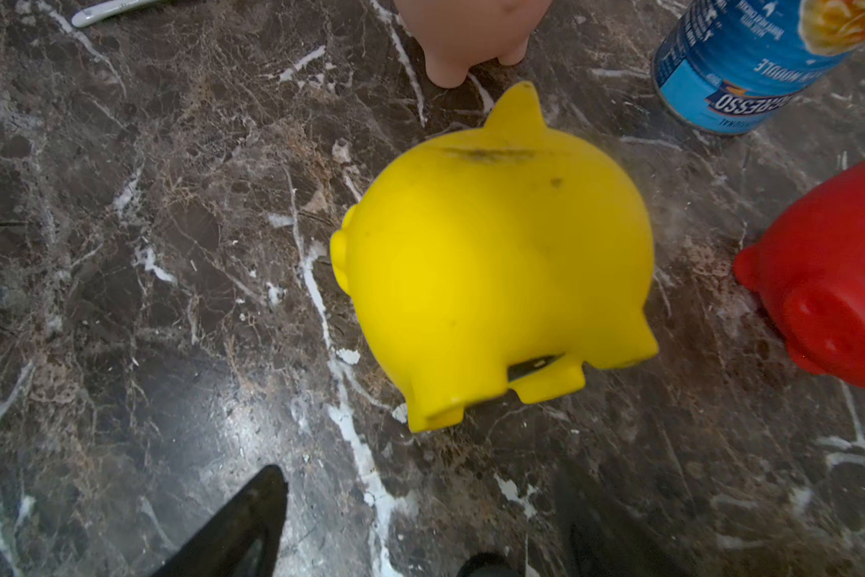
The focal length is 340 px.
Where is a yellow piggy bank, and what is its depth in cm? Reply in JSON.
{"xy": [492, 244], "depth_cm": 9.7}
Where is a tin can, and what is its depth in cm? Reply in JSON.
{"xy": [751, 44], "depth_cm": 18.1}
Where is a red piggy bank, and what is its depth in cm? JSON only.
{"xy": [809, 275], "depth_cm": 14.7}
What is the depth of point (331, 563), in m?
0.158
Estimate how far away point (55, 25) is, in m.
0.233
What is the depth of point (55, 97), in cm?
21.8
